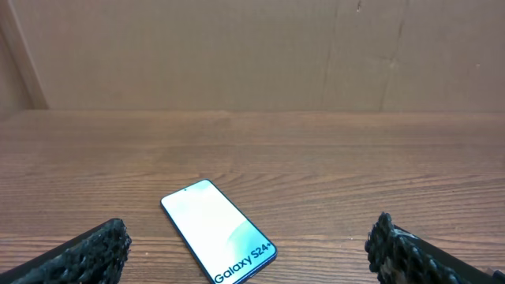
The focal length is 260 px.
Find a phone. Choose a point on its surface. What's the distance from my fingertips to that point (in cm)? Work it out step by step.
Where the fingertips would meet: pixel (250, 233), depth: about 9.5 cm
Phone: pixel (232, 249), depth: about 27.1 cm
Ahead = object depth - fingertip depth = 27.1 - 9.5 = 17.6 cm
Right of the fingertips: about -2.1 cm
Down from the fingertips: about 8.0 cm
Total distance = sqrt(ahead^2 + right^2 + down^2) = sqrt(17.6^2 + (-2.1)^2 + 8.0^2) = 19.4 cm
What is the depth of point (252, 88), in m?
0.60
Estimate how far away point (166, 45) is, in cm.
55.0
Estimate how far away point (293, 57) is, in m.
0.56
